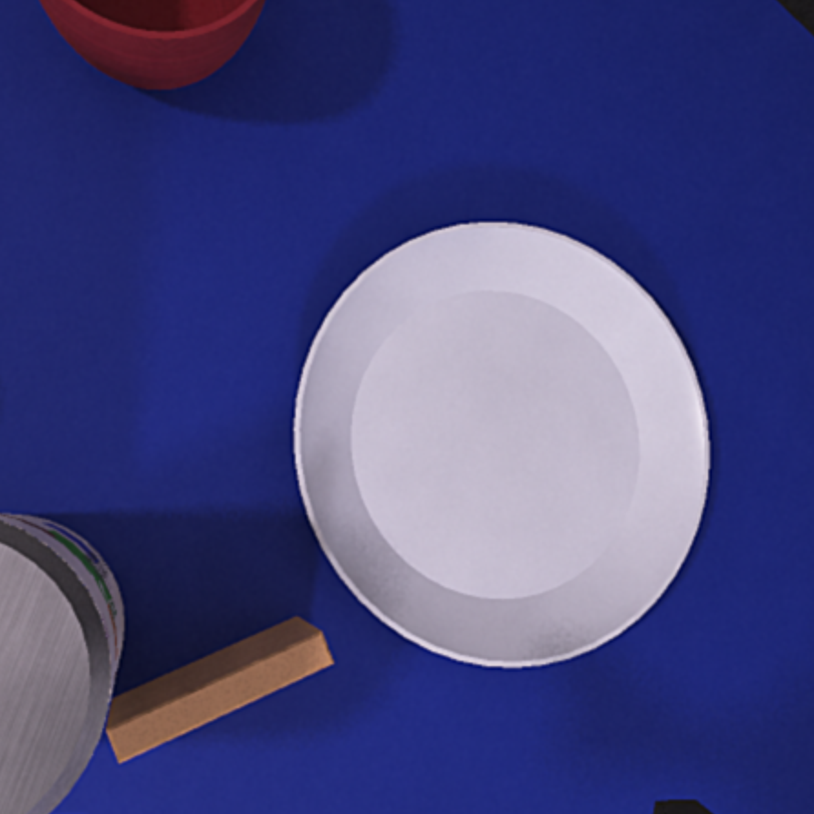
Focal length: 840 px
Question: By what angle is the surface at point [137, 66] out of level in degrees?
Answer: 83

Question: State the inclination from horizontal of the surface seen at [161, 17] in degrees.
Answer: 0

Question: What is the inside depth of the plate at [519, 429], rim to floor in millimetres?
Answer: 12

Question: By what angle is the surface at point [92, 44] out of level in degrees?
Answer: 84

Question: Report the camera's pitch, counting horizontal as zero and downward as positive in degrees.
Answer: 71

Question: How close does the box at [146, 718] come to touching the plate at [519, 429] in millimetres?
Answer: 19

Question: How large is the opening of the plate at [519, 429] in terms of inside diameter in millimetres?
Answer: 160

